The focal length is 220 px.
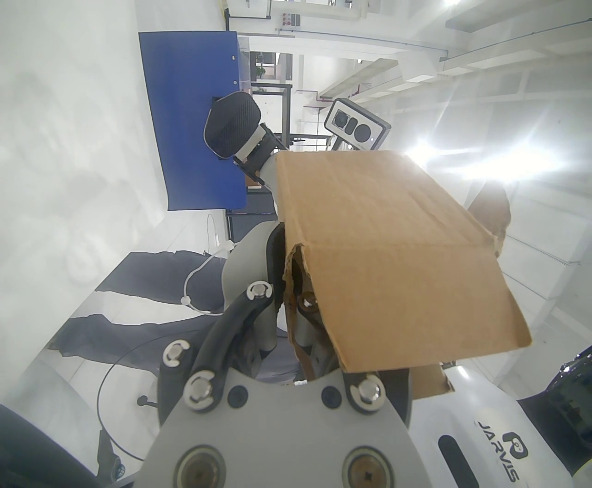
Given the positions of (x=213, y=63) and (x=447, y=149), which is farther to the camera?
(x=447, y=149)

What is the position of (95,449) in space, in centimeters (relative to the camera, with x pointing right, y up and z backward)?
(-53.0, -56.7, -53.9)

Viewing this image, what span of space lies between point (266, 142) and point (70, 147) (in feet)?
0.760

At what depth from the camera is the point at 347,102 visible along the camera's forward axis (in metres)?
0.233

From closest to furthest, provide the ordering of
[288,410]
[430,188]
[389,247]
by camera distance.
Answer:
[288,410]
[389,247]
[430,188]

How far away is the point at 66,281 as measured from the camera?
23.1 cm

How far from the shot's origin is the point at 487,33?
3.472 m

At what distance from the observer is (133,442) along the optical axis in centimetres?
122.7

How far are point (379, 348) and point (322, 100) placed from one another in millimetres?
8332

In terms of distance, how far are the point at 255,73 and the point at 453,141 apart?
192.95 inches

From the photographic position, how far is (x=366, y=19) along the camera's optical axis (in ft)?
13.634

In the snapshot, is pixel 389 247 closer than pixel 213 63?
Yes

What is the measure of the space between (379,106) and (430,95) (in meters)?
1.782

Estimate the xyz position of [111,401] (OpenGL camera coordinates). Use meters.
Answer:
(-0.963, -0.865, -1.127)

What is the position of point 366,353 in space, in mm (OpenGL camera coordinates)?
(24, -33, -66)

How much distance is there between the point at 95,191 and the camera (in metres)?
0.281

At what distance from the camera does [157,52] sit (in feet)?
1.428

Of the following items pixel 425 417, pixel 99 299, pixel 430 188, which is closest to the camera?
pixel 430 188

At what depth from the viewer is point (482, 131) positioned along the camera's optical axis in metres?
3.961

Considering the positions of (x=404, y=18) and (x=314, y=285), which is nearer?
(x=314, y=285)

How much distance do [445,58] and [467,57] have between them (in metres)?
0.689

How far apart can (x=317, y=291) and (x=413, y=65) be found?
6.287m

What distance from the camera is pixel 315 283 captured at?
0.250 ft
